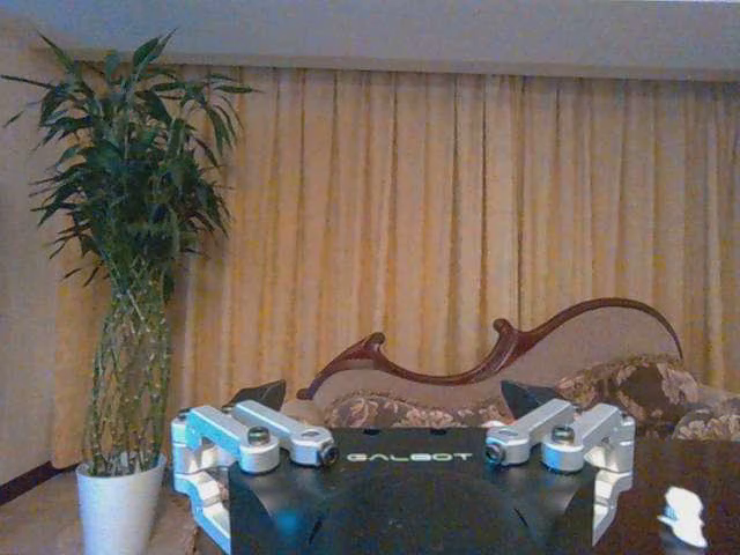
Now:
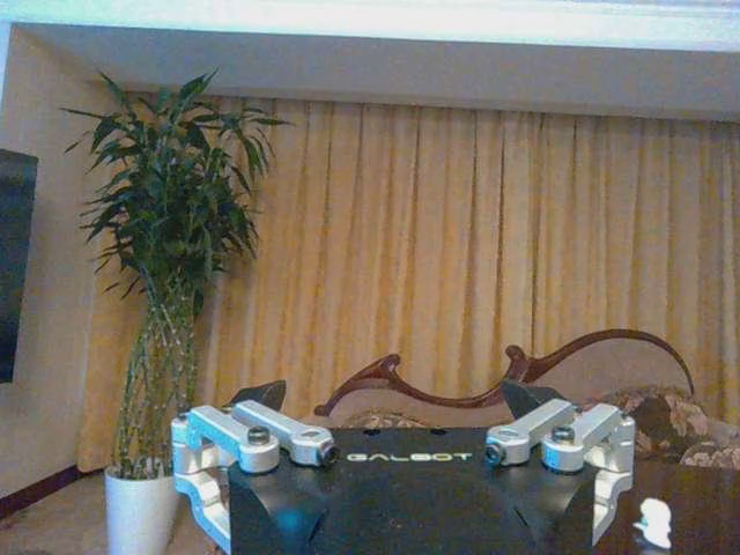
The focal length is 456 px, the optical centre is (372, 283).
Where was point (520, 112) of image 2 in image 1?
[501, 76]
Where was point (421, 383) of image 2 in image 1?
[406, 361]
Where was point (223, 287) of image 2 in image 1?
[195, 269]
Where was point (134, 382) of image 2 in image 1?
[102, 373]
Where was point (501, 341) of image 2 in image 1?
[488, 315]
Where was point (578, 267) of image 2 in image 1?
[564, 236]
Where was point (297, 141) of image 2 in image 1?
[268, 112]
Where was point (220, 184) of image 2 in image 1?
[184, 159]
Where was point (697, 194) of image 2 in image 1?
[682, 158]
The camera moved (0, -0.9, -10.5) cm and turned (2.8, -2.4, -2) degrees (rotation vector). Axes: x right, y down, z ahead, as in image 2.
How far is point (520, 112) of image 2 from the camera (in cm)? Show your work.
In image 1: (501, 76)
Lens distortion: small
Corrected for the turn = (501, 76) rotated by (-2.8, 2.4, 2) degrees = (526, 105)
Shift in y = 105 - 112 = -7 px, too small to triangulate
Depth ≈ 269.7 cm
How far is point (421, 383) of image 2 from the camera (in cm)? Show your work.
In image 1: (406, 361)
Lens distortion: small
Corrected for the turn = (406, 361) rotated by (-2.8, 2.4, 2) degrees = (423, 386)
Shift in y = 386 - 383 = 3 px, too small to triangulate
Depth ≈ 259.4 cm
